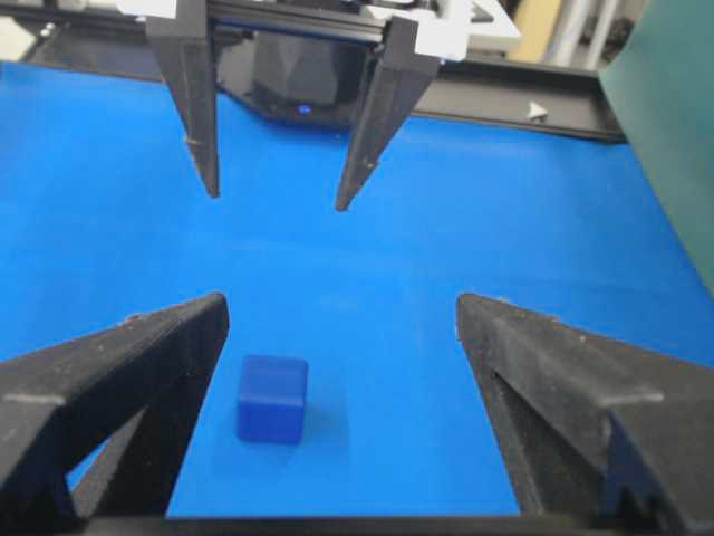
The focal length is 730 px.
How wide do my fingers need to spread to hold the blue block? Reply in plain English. That'd be about 3.9 cm.
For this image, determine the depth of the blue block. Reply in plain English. That's 42.8 cm.
